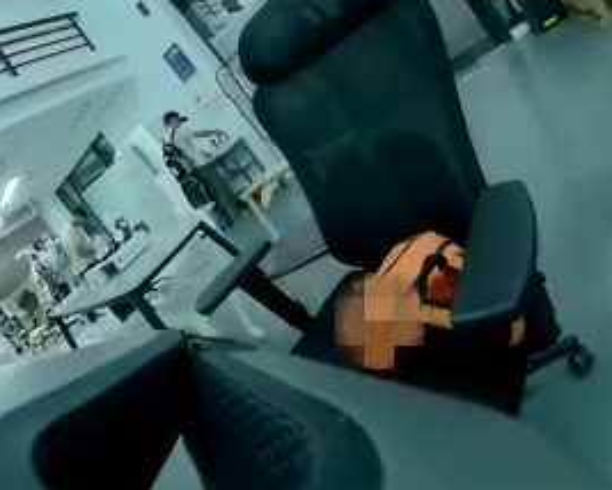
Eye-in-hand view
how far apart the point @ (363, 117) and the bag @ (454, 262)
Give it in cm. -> 35.5cm
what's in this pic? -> A tilted view of a black office chair with an orange item on its seat, in a workspace with people at tables in the background.
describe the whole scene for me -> The camera is tilted in a large indoor workspace, with a black high-backed office chair in front and an orange, partly pixelated item on its seat. Dark gripper parts fill the bottom of the frame. Behind the chair, a person wearing a backpack stands at a table, and there are more desks and at least one other person off to the left.
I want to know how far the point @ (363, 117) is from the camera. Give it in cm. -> 74.7cm
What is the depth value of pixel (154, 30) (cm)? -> 326.4cm
